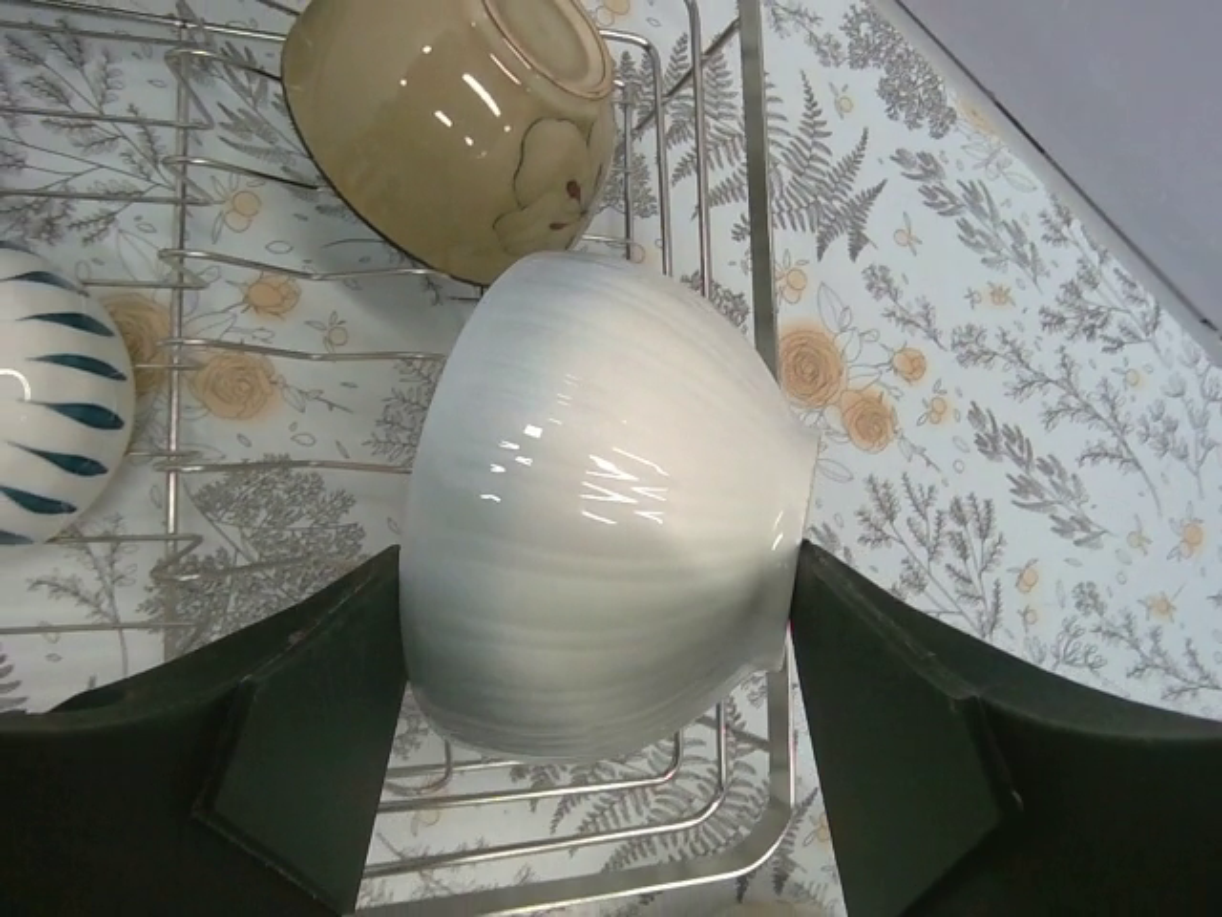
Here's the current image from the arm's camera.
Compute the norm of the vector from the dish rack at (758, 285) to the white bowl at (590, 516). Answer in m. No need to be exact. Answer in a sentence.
The straight-line distance between the dish rack and the white bowl is 0.14 m.
